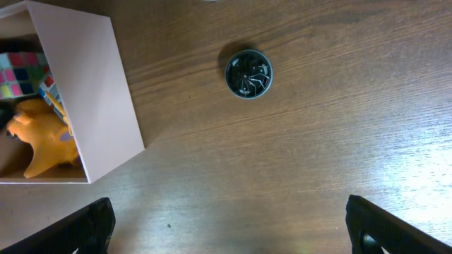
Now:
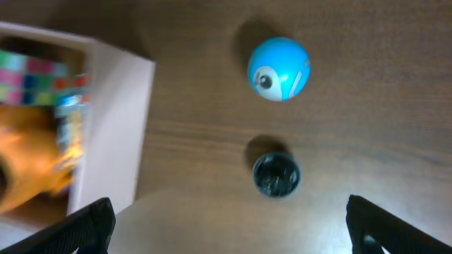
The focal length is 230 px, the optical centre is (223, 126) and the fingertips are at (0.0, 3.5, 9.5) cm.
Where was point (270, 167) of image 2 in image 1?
[240, 68]
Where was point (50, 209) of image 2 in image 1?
[75, 171]
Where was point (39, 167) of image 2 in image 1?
[51, 139]
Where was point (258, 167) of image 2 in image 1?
[228, 73]
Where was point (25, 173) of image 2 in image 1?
[42, 147]
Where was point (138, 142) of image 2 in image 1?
[128, 94]
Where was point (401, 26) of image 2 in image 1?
out of view
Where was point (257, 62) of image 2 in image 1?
out of view
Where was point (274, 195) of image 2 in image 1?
[251, 94]
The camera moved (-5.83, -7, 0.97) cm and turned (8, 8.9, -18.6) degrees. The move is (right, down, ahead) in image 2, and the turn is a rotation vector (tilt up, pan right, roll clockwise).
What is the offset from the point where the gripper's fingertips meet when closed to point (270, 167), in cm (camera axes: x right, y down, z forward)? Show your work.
Same point in image 1: (240, 68)
Lens distortion: small
Without the rotation = (240, 68) rotated by (-8, -8.9, 18.6) degrees = (217, 103)
Disparity in y = 103 − 167 = -64 px
Pixels from centre = 103 − 126 = -23 px
Depth = (focal length × move down − pixels from centre × move ahead) ÷ disparity = (230 × (-7) − (-23) × 0.97) ÷ (-64) = (-1610 − (-22.31)) ÷ (-64) = -1587.69 ÷ (-64) = 24.8 cm
Right of the camera = (x − centre x) × depth ÷ focal length = (270 − 223) × 24.8 ÷ 230 = 5.1 cm
Down from the camera = (y − centre y) × depth ÷ focal length = (167 − 126) × 24.8 ÷ 230 = 4.4 cm
Offset = (right, down, depth) − fingertips = (5.1, 4.4, 24.8) − (0.0, 3.5, 9.5) = (5.1, 0.9, 15.3) cm
Between the fingers? no
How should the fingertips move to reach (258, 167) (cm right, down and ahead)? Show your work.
Same point in image 1: (228, 73)
Lens distortion: small
Without the rotation = (228, 73) rotated by (-8, -8.9, 18.6) degrees = (204, 104)
Disparity in y = 104 − 167 = -63 px
Pixels from centre = 104 − 126 = -22 px
Depth = (focal length × move down − pixels from centre × move ahead) ÷ disparity = (230 × (-7) − (-22) × 0.97) ÷ (-63) = (-1610 − (-21.34)) ÷ (-63) = -1588.66 ÷ (-63) = 25.2 cm
Right of the camera = (x − centre x) × depth ÷ focal length = (258 − 223) × 25.2 ÷ 230 = 3.8 cm
Down from the camera = (y − centre y) × depth ÷ focal length = (167 − 126) × 25.2 ÷ 230 = 4.5 cm
Offset = (right, down, depth) − fingertips = (3.8, 4.5, 25.2) − (0.0, 3.5, 9.5) = (3.8, 1.0, 15.7) cm
Between the fingers? no
